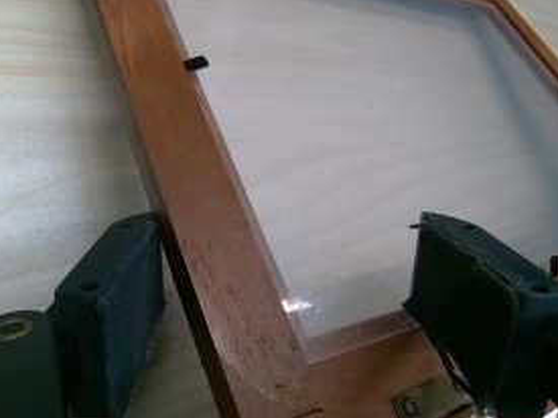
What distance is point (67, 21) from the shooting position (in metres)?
0.137

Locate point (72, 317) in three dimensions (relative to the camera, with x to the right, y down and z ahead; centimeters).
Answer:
(-3.1, 1.6, 6.3)

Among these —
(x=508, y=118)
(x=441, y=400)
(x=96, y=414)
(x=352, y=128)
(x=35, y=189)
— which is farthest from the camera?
(x=508, y=118)

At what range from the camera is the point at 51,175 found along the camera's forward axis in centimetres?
11.6

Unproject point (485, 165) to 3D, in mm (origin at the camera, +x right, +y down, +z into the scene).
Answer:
(105, -22, 232)

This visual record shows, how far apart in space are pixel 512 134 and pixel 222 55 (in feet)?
0.581

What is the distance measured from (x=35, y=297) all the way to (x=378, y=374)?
3.20 inches

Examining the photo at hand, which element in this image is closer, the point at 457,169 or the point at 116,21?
the point at 116,21

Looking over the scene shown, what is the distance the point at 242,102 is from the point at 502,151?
15.7 cm

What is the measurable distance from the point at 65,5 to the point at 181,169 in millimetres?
94

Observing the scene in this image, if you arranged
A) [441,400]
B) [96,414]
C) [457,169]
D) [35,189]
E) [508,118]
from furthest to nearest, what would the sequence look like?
[508,118], [457,169], [35,189], [441,400], [96,414]

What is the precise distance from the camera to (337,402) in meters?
0.080

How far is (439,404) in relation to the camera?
0.296 feet

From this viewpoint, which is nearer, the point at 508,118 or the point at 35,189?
the point at 35,189

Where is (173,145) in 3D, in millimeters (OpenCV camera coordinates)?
(-21, -13, 87)

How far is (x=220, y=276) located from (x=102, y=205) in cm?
5.6

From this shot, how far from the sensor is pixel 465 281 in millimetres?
80

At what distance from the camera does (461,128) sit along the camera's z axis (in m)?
0.233

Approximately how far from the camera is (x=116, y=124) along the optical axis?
13.2 centimetres

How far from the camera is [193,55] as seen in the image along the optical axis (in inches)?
6.23

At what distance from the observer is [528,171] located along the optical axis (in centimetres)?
24.9

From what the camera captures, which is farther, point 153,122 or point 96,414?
point 153,122
